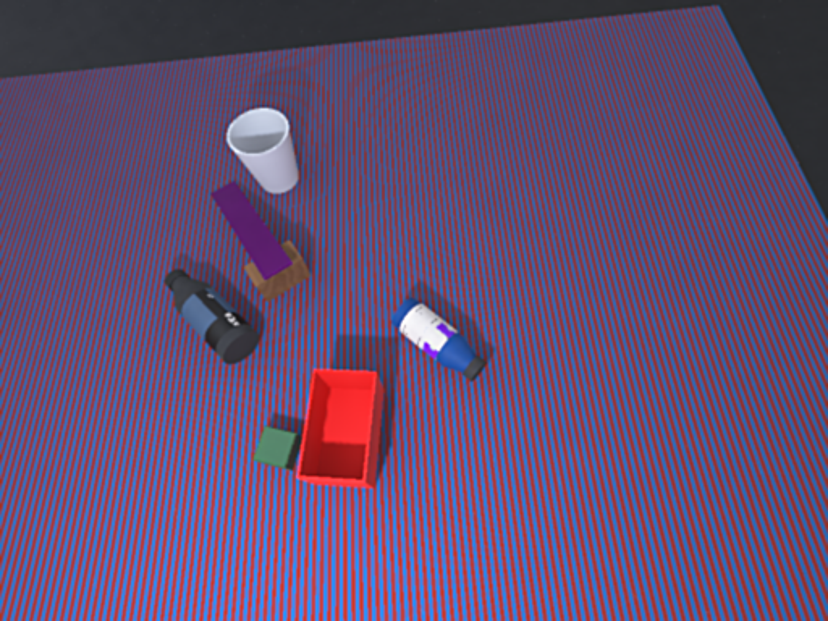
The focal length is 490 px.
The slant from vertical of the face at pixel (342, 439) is 90 deg.
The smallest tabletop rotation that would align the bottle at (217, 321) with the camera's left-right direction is 44 deg.
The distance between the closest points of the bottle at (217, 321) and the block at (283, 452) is 0.100 m.
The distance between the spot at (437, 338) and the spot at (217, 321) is 0.274 m.
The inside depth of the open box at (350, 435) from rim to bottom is 0.071 m.
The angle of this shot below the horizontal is 65 deg.
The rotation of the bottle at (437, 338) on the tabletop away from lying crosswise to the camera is 42 deg.
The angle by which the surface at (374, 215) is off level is 0 deg.
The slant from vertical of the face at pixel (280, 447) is 89 deg.
